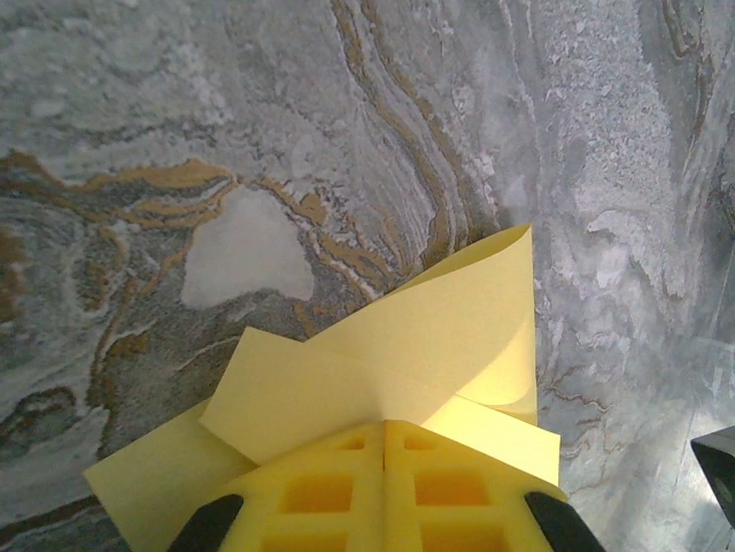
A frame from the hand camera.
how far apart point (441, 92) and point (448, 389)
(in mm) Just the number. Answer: 63
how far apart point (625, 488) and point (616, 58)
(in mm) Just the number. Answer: 199
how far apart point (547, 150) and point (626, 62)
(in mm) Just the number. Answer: 48
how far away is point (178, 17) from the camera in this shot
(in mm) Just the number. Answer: 55
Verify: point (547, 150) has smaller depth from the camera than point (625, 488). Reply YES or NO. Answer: YES
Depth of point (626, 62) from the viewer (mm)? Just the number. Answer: 133
